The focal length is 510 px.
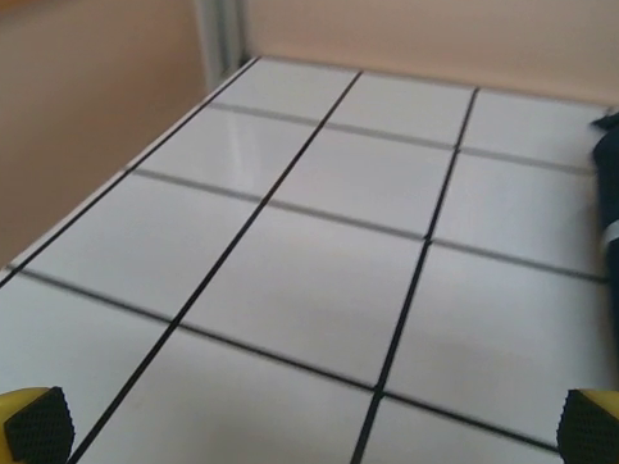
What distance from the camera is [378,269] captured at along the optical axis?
10.38 inches

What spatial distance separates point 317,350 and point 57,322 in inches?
4.93

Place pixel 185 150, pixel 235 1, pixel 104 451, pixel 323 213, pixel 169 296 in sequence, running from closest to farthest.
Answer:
pixel 104 451 < pixel 169 296 < pixel 323 213 < pixel 185 150 < pixel 235 1

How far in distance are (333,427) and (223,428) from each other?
0.142ft

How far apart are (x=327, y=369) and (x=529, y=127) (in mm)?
255

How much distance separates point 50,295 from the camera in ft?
0.831

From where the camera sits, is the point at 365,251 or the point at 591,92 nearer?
the point at 365,251

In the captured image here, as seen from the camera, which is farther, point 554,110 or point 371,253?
point 554,110

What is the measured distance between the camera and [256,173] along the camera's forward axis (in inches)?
13.07

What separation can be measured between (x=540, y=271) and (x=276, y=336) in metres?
0.140

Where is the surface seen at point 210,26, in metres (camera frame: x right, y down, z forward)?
(-0.089, -0.186, 0.457)

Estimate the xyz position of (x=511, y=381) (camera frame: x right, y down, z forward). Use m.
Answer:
(0.085, 0.063, 0.212)

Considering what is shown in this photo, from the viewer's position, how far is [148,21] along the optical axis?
1.323ft

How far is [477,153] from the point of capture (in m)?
0.347

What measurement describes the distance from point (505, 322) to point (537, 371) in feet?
0.089

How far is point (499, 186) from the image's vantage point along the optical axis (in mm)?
316

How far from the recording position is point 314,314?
0.795 ft

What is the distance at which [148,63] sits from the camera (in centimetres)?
41.7

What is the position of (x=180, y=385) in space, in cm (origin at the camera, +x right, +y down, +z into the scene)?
(-5.5, 6.5, 21.4)

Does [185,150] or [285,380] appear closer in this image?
[285,380]

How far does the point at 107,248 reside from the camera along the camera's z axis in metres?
0.279

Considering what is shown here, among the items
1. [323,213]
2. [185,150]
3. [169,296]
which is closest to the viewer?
[169,296]
